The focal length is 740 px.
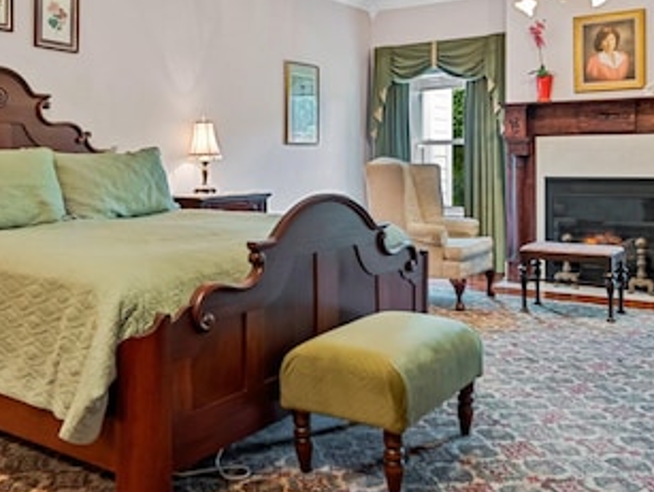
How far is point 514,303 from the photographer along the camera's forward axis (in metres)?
5.49

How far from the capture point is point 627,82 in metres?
5.74

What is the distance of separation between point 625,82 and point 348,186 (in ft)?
8.86

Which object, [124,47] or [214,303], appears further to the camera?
[124,47]

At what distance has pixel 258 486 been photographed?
8.40ft

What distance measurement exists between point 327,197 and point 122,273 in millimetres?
998

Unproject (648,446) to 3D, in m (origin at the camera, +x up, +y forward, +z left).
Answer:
(-0.75, 2.88, -1.22)

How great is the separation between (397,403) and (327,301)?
70 cm

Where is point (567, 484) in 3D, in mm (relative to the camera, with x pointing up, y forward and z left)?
(-791, 2560, -809)

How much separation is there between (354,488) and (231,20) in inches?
164

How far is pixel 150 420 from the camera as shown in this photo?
2.15m

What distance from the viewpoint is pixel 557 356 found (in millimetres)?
4063

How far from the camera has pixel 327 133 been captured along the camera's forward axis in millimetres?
6824

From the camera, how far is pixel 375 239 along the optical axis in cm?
329

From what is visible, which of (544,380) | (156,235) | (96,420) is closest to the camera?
(96,420)

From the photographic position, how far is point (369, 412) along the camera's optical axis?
2.41 metres

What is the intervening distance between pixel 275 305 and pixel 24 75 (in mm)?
2630

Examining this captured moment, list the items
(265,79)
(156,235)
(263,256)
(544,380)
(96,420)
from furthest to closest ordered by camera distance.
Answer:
(265,79) > (544,380) > (156,235) > (263,256) > (96,420)

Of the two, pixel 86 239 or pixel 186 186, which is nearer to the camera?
pixel 86 239

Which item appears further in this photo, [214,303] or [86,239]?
[86,239]

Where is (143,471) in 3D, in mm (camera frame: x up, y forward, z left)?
(-632, 2166, 519)

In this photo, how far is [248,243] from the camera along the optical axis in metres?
2.63

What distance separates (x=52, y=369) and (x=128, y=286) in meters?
0.37
